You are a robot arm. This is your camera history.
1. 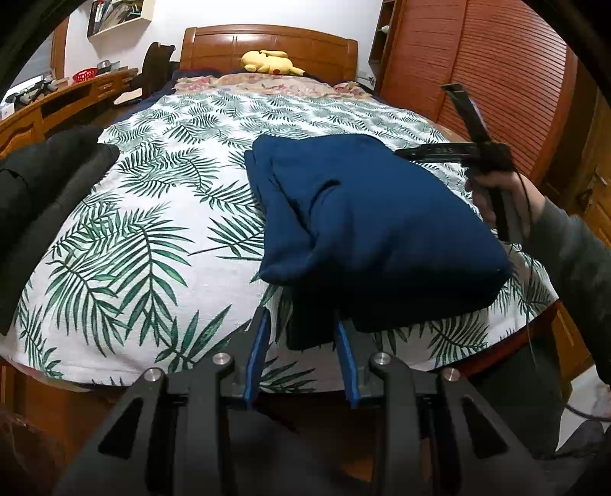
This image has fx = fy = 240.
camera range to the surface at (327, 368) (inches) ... 5.7
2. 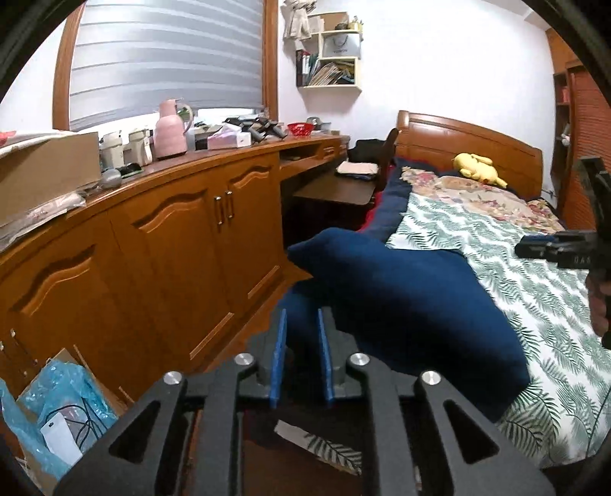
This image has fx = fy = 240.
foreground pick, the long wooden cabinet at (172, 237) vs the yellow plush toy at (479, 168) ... long wooden cabinet
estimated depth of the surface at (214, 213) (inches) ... 27.0
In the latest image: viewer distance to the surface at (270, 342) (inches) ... 3.4
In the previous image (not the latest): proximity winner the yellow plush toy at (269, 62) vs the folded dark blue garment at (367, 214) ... folded dark blue garment
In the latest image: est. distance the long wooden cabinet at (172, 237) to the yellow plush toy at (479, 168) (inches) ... 74.3
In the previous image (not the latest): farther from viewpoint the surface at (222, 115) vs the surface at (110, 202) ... surface at (222, 115)
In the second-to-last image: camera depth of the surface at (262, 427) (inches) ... 5.2
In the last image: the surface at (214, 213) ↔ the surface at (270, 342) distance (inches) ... 26.6
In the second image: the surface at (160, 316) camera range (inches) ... 22.0
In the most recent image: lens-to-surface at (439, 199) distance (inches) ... 40.6
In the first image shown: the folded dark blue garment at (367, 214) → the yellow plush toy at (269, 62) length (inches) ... 67.9
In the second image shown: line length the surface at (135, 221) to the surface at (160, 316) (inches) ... 11.1
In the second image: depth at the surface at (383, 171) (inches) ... 47.5
